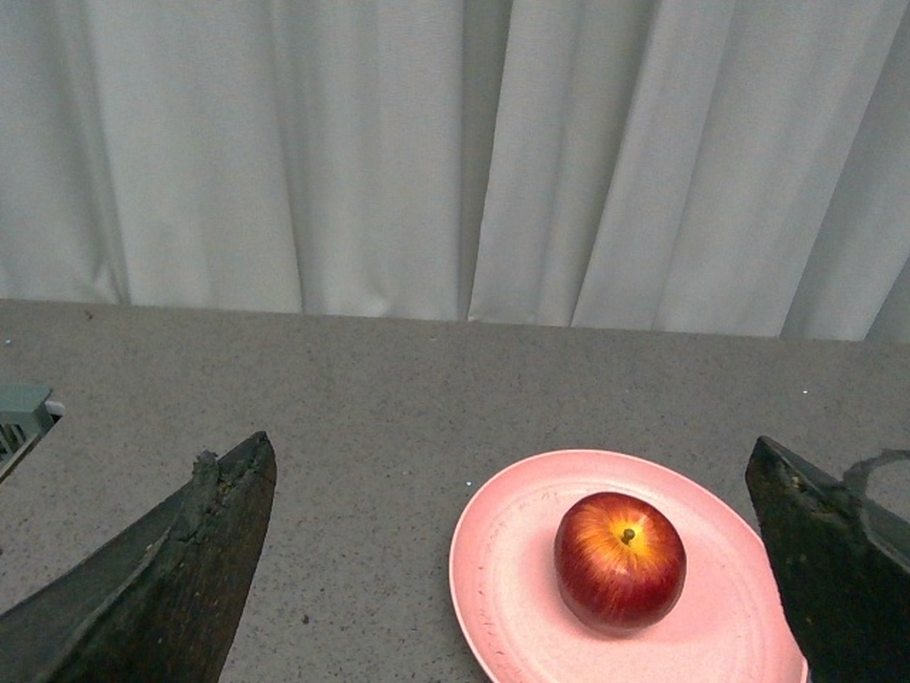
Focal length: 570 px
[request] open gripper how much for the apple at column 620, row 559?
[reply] ~7.7 cm
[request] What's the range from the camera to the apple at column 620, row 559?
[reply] ~33.4 cm
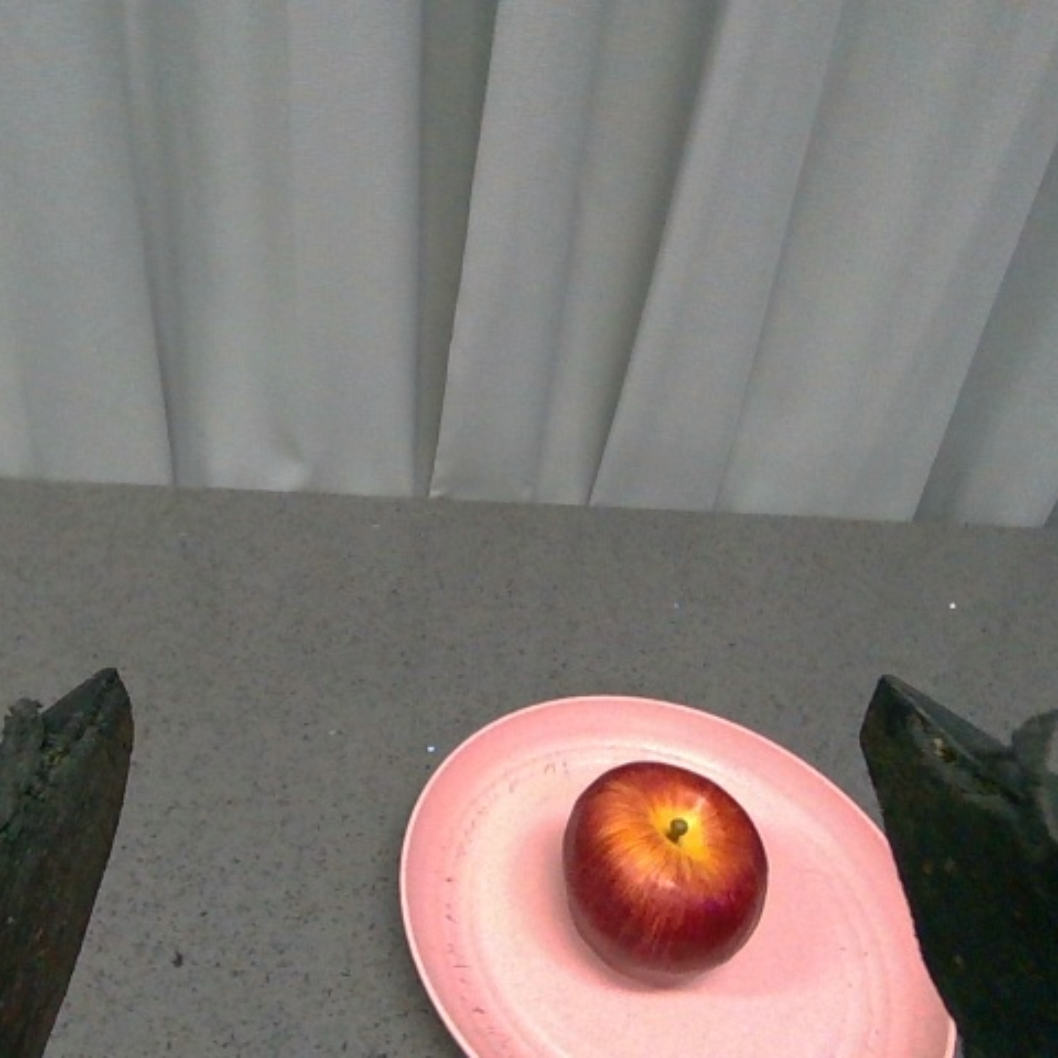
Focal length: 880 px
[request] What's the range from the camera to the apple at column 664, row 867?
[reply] ~33.4 cm
